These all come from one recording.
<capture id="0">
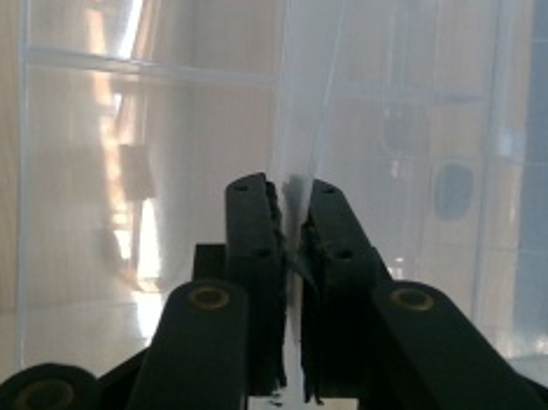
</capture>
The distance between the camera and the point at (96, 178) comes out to 0.279 m.
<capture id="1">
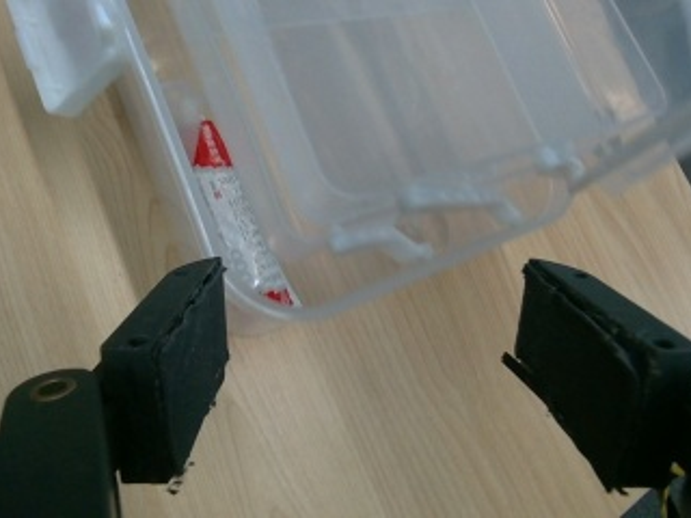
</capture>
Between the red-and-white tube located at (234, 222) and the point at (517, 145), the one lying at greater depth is the point at (517, 145).
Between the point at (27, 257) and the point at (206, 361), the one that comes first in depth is the point at (206, 361).
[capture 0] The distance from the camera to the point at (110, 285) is 0.292 m.
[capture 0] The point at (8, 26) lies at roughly 0.243 m from the camera.
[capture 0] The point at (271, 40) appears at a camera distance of 0.322 m.
